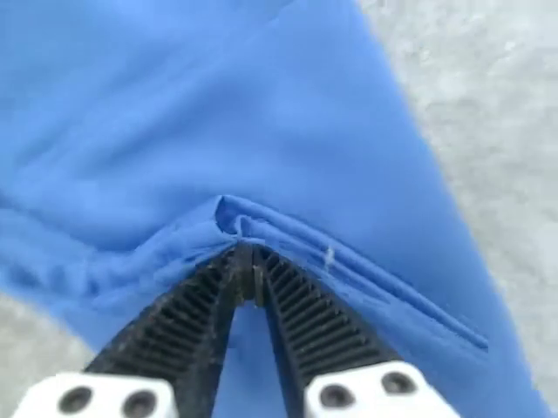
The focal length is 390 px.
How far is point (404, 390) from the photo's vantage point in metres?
0.078

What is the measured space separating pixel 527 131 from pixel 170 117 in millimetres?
114

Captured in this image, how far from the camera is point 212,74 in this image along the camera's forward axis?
116 mm

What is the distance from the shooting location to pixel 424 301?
0.457 ft

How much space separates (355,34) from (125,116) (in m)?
0.072

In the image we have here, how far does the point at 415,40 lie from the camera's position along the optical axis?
11.7 centimetres

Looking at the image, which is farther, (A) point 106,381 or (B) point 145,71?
(B) point 145,71

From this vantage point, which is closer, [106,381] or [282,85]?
[106,381]

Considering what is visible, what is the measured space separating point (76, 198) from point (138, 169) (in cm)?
2.1

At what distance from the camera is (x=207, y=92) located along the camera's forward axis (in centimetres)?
11.6

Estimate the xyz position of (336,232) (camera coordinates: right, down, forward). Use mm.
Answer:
(16, 8, 132)

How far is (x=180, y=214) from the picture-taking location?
0.126m

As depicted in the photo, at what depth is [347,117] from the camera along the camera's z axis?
12.3 centimetres

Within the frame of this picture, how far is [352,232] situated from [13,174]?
106 millimetres

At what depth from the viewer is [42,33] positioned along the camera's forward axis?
108 millimetres

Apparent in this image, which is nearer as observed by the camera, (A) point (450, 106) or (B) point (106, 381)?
(B) point (106, 381)

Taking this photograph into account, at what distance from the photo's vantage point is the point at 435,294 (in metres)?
0.140

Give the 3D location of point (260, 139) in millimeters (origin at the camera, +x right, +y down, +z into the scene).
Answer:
(-8, -22, 122)

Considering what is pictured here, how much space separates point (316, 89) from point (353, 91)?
11 mm

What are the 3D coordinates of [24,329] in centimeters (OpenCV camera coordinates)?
(-8.8, 4.1, 13.2)

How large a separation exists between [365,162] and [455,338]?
0.074 meters
